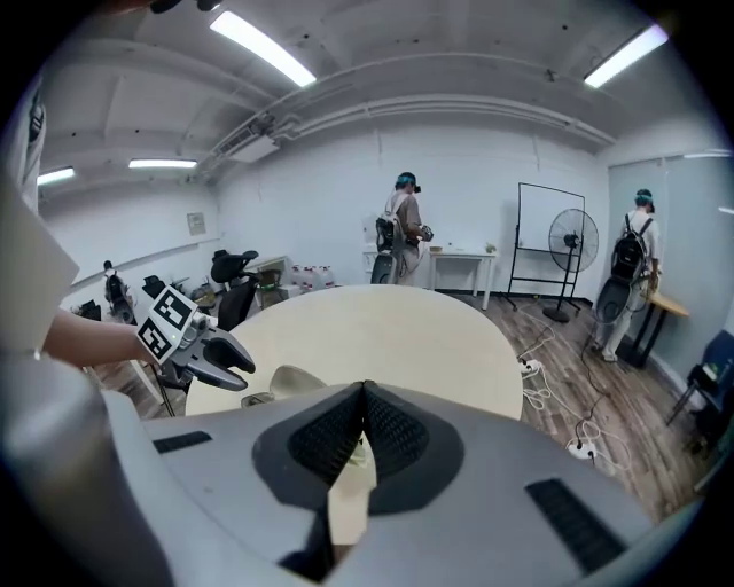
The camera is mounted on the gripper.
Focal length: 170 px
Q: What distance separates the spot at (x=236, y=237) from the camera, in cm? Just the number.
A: 362.2
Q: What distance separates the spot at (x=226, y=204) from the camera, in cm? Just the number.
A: 335.9
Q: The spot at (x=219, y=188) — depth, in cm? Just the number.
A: 324.1
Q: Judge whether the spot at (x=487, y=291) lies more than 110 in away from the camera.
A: No.
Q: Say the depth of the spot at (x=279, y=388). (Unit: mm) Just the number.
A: 324
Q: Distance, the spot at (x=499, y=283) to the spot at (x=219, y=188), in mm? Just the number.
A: 6520
